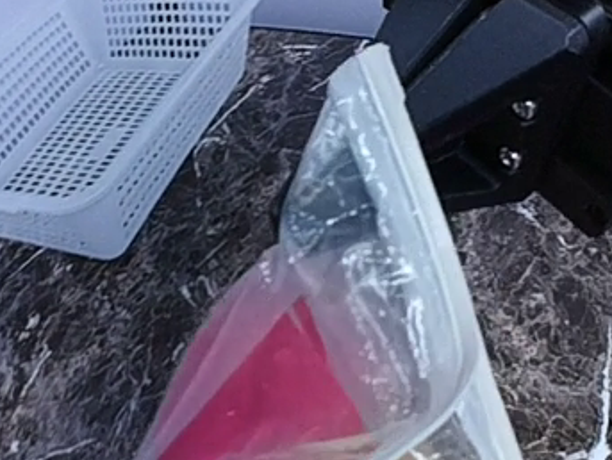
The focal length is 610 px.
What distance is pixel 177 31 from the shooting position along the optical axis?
2.117 ft

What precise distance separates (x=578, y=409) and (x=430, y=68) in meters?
0.295

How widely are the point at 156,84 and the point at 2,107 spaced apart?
16.9cm

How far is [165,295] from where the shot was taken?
1.480 feet

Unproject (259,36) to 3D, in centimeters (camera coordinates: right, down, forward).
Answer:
(-5.4, -23.2, 70.7)

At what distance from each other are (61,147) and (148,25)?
174mm

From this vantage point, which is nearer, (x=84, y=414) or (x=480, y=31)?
(x=480, y=31)

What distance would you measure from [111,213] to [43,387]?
0.449 ft

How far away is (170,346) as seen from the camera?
41.8cm

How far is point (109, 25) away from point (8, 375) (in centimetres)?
43.4

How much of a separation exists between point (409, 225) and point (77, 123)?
595mm

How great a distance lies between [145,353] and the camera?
1.365 feet

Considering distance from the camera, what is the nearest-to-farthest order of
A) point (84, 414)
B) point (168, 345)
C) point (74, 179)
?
point (84, 414) < point (168, 345) < point (74, 179)

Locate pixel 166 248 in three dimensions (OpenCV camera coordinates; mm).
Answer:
(-112, 14, 484)

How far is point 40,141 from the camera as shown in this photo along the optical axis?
60.5cm

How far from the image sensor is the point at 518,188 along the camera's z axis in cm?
15.8

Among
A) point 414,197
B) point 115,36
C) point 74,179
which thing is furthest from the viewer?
point 115,36

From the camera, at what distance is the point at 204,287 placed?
45.2 cm

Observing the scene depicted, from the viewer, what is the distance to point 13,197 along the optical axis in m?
0.390

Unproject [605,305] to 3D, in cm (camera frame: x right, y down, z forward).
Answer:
(21.6, 5.0, 40.2)

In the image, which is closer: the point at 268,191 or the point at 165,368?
the point at 165,368

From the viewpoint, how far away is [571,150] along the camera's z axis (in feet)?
0.520

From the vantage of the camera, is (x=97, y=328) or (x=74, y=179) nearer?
(x=97, y=328)
